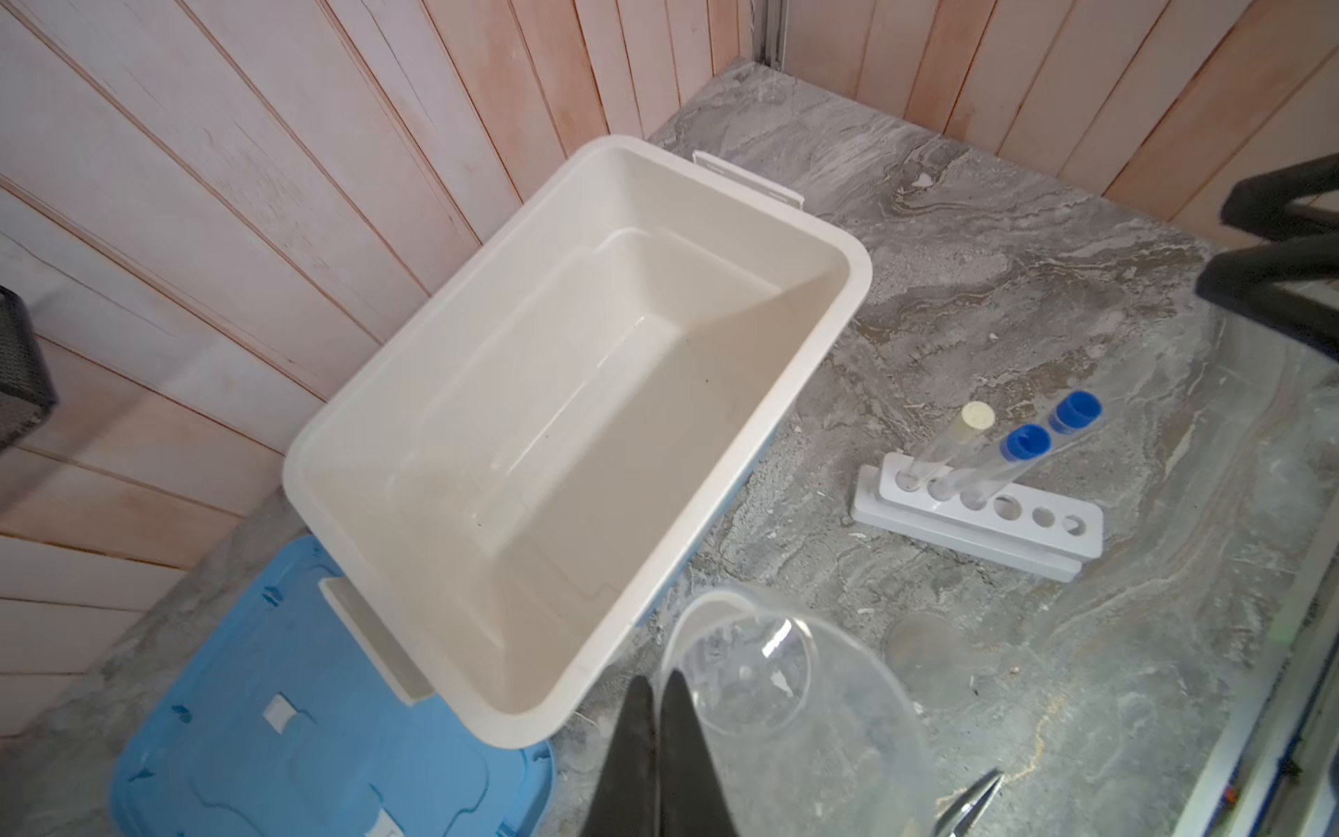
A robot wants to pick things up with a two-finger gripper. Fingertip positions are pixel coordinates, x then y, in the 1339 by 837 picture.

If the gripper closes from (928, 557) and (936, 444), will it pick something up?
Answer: No

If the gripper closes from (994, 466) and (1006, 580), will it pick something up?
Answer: Yes

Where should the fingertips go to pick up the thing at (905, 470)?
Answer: [[924, 443], [1060, 459]]

